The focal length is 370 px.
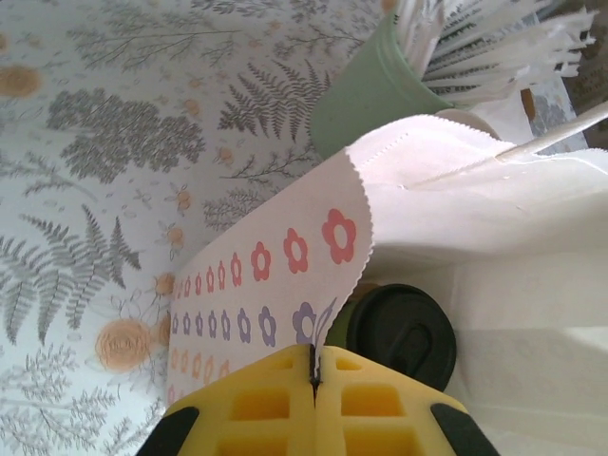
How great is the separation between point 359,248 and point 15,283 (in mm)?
301

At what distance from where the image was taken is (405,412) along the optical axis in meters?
0.062

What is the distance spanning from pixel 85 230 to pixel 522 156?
316 mm

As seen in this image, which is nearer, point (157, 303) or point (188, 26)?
point (157, 303)

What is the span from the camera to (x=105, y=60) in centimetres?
34.4

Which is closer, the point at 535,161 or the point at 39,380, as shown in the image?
the point at 535,161

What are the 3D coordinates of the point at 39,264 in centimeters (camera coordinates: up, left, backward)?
(-2.8, 21.1, -28.8)

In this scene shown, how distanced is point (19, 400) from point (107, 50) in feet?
0.999

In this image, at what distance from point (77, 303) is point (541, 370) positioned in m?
0.331

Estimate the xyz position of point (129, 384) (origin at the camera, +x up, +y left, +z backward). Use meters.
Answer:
(-0.125, 0.142, -0.294)

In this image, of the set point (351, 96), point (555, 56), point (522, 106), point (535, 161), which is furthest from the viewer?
point (522, 106)

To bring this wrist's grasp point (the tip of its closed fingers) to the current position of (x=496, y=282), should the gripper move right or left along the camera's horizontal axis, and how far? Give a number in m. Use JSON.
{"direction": "right", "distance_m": 0.121}

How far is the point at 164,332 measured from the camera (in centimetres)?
31.2

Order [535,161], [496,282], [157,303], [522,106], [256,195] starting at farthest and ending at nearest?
[522,106], [256,195], [157,303], [496,282], [535,161]

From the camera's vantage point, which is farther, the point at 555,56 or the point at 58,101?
the point at 58,101

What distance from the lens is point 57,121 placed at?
0.317 metres

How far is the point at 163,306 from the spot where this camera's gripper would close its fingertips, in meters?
0.257

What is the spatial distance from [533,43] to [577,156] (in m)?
0.182

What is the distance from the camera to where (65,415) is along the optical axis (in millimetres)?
273

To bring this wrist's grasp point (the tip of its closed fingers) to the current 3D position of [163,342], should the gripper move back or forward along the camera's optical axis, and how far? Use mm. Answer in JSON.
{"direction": "forward", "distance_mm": 216}

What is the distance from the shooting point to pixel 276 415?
7.2 centimetres

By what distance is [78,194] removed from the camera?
31.0 cm

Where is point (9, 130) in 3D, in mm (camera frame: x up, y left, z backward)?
(80, 244, -301)

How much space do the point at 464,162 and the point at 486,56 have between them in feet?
0.719

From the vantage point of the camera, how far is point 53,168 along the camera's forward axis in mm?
307

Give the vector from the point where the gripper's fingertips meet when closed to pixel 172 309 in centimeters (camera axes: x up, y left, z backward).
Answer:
(-3.1, 11.2, -20.7)

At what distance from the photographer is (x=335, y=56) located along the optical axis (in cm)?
45.6
